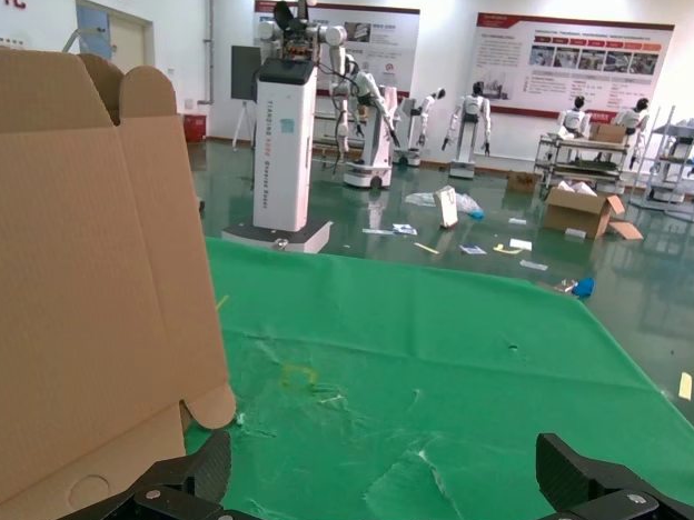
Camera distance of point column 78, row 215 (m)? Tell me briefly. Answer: 0.3 m.
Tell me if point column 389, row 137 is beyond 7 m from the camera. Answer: nope
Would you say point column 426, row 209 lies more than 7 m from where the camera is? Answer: nope
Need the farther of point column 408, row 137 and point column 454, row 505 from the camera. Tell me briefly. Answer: It would be point column 408, row 137.
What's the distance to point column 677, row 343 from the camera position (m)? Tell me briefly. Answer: Maybe 2.1 m.
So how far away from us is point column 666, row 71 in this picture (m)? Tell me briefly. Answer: 5.1 m.
